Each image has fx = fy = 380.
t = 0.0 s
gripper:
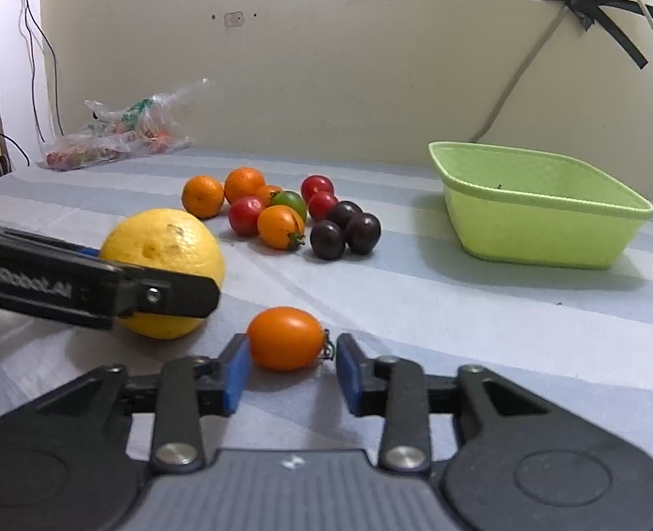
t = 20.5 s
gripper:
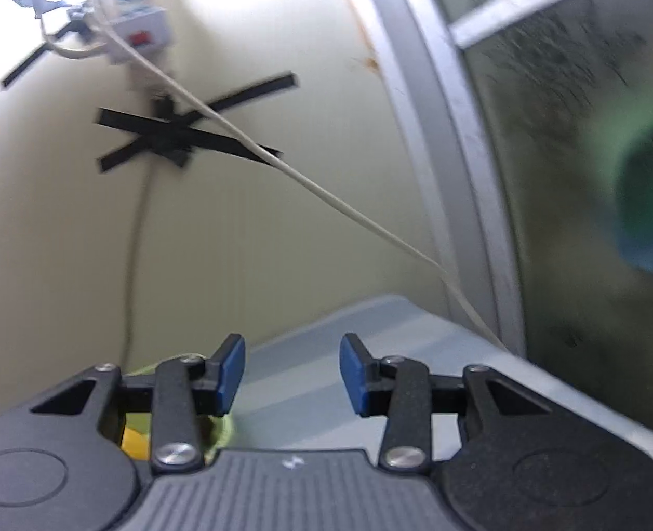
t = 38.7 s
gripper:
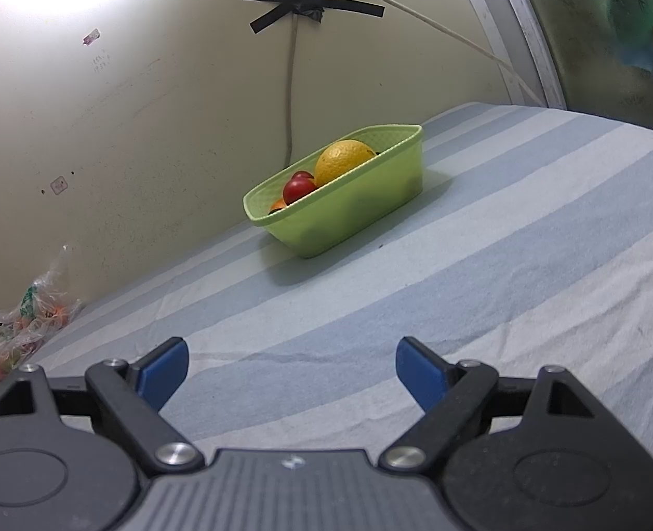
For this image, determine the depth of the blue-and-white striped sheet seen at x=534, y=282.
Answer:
About 18.4 centimeters.
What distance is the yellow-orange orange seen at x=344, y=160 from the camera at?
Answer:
About 31.4 centimeters.
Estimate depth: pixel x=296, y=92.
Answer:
About 53.3 centimeters.
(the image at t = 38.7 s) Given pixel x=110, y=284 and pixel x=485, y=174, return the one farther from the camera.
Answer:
Pixel x=110, y=284.
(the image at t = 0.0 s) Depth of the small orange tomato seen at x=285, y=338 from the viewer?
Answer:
About 15.5 centimeters.
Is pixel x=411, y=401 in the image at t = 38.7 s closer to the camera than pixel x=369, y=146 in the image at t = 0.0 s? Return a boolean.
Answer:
True
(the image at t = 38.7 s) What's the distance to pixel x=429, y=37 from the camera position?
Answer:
About 51.2 centimeters.
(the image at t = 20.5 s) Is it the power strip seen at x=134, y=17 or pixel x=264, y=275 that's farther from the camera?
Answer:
Pixel x=264, y=275.
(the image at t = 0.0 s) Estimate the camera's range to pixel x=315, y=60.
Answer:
About 49.7 centimeters.
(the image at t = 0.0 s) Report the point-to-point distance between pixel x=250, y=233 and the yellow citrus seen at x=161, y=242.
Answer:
About 12.9 centimeters.
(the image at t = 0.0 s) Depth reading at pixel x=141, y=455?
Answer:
About 12.2 centimeters.
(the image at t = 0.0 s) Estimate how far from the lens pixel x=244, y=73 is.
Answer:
About 54.1 centimeters.
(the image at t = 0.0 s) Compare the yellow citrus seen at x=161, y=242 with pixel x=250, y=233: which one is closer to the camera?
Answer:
The yellow citrus seen at x=161, y=242.
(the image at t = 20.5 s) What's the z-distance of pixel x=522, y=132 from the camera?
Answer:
About 31.9 centimeters.
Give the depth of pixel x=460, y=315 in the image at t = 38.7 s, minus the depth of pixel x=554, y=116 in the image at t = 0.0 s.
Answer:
-22.3 centimeters.
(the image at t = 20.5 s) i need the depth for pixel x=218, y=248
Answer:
About 41.5 centimeters.
